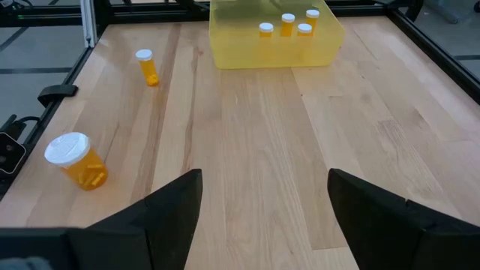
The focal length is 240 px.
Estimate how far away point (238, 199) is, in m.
0.301
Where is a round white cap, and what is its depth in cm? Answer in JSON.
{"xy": [287, 17], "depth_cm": 48.7}
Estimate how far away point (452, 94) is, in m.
0.433
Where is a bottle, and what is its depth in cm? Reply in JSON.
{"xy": [144, 55], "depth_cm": 40.2}
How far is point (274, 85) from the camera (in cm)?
44.7
